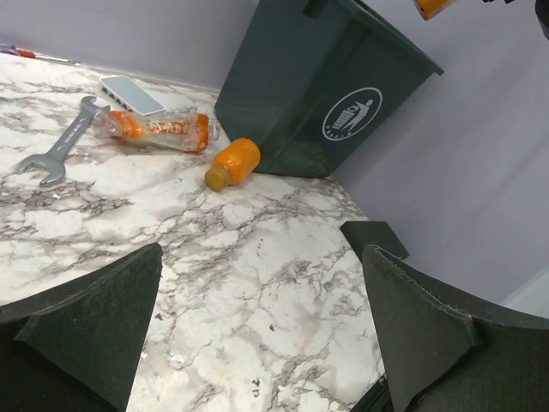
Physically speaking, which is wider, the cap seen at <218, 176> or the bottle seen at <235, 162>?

bottle

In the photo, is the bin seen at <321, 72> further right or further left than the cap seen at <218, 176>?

right

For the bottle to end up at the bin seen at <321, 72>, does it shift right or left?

right

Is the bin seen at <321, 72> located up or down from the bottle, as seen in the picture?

up

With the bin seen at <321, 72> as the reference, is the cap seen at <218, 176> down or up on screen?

down

